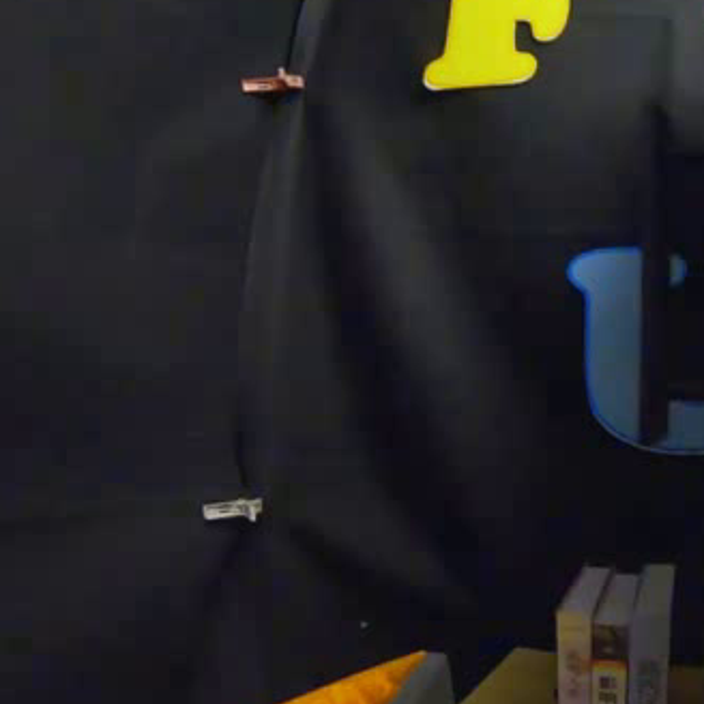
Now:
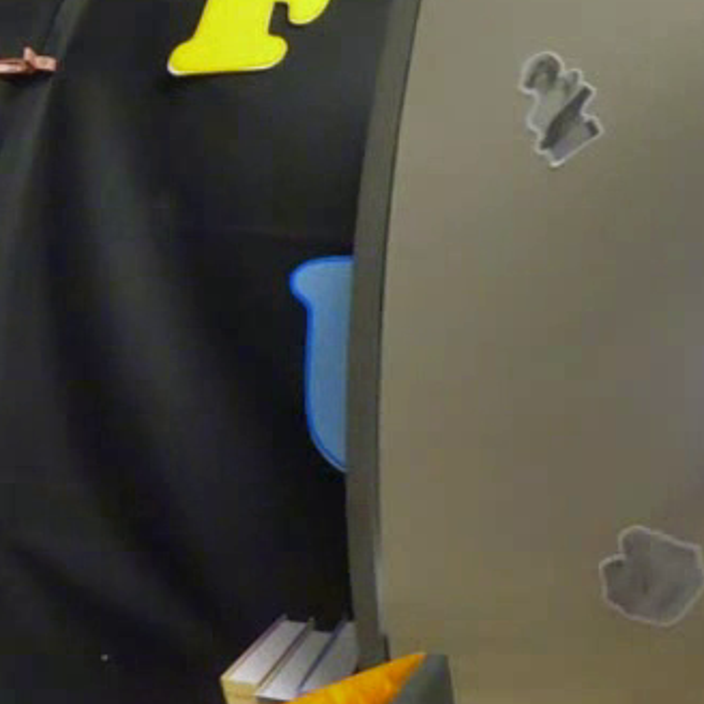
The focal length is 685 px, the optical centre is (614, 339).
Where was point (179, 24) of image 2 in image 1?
[424, 43]
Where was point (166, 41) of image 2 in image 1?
[415, 59]
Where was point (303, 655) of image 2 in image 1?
[619, 596]
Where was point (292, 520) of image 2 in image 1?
[572, 490]
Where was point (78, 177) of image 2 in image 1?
[344, 185]
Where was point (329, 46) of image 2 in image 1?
[577, 59]
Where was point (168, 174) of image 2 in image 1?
[438, 180]
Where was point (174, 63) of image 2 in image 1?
[430, 79]
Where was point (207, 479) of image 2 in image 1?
[490, 453]
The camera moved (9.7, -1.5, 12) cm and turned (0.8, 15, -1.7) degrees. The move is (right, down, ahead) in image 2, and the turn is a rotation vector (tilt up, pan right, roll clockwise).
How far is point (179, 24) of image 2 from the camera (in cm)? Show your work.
In image 1: (424, 43)
Lens distortion: too large to triangulate
Depth ~ 73.5 cm
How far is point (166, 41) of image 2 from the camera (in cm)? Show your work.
In image 1: (415, 59)
Lens distortion: too large to triangulate
Depth ~ 73.0 cm
